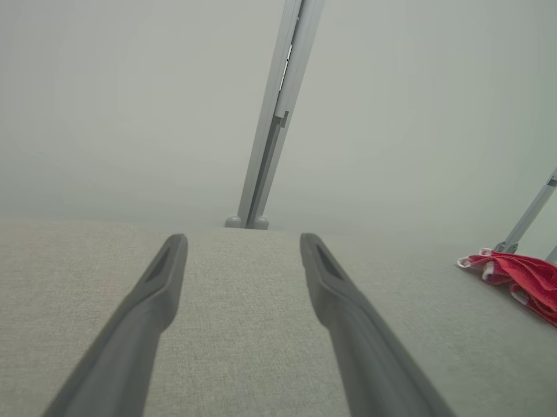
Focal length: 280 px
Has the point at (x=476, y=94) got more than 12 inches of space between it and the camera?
Yep

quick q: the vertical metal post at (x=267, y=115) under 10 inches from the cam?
Nope

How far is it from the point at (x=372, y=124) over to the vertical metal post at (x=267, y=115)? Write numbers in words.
Ten inches

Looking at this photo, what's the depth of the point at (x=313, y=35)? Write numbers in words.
Twenty-two inches

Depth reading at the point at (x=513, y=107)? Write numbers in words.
Thirty-one inches

